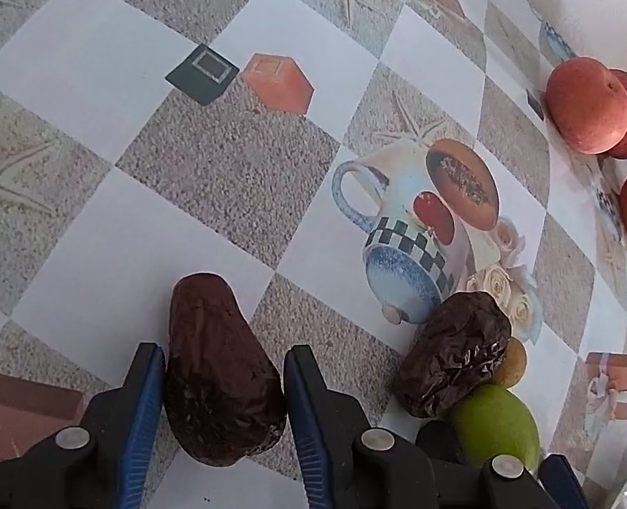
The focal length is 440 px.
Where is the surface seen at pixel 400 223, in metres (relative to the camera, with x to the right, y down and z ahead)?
(0.037, -0.013, 0.185)

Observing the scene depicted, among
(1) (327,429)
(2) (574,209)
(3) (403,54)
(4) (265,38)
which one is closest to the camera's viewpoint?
(1) (327,429)

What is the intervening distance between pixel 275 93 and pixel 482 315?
4.67 inches

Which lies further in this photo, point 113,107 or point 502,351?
point 502,351

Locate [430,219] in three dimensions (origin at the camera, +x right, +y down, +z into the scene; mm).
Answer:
(54, -15, 195)

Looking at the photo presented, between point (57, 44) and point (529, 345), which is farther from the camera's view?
point (529, 345)

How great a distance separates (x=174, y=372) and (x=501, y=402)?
12.6 cm

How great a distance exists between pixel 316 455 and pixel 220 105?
0.127m

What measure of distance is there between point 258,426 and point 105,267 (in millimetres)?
68

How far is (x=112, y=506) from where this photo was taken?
59 mm

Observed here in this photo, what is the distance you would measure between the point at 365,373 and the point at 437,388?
28mm

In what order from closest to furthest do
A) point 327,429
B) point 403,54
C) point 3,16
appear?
point 327,429, point 3,16, point 403,54

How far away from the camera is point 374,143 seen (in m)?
0.189

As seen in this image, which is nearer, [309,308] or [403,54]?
[309,308]

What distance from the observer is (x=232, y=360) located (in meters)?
0.110

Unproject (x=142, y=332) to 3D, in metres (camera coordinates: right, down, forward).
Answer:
(-0.052, 0.025, 0.127)

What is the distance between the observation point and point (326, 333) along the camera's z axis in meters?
0.158

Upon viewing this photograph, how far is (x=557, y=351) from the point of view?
228 mm

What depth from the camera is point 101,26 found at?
0.139 metres

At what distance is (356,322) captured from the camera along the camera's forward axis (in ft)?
0.544

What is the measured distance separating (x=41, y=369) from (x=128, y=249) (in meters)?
0.047

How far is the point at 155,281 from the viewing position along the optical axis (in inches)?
5.21

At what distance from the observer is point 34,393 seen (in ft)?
0.348
